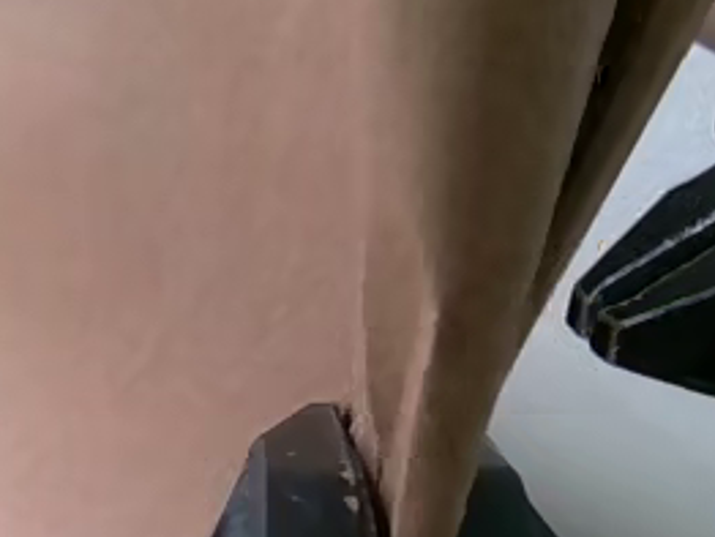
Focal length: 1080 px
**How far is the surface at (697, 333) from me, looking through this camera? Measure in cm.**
~13.2 cm

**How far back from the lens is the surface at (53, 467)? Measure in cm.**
~13.5 cm

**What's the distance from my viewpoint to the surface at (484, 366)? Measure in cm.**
~6.2 cm

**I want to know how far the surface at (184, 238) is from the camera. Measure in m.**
~0.123 m

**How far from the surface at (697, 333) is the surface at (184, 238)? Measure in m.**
~0.062 m

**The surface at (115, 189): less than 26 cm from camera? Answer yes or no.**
yes

